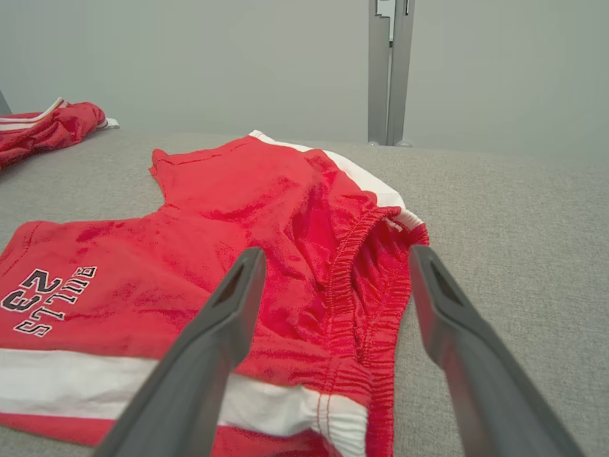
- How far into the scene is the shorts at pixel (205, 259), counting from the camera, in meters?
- ~0.242 m.
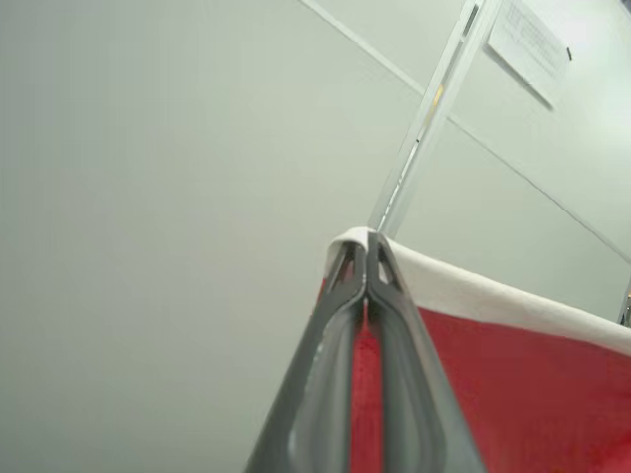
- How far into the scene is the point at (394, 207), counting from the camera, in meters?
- ~0.564 m.
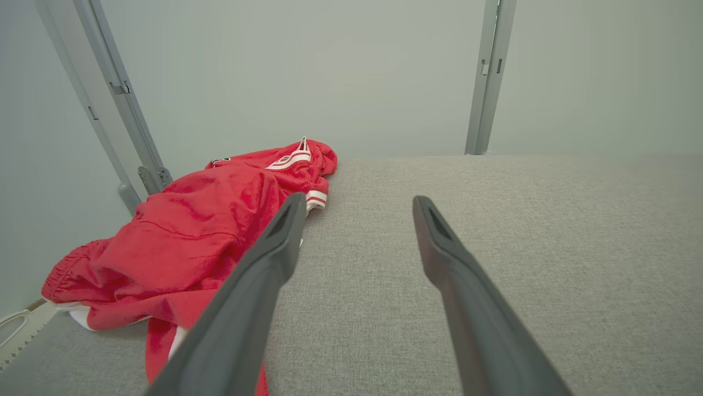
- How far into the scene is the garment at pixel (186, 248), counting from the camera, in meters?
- ~0.231 m.
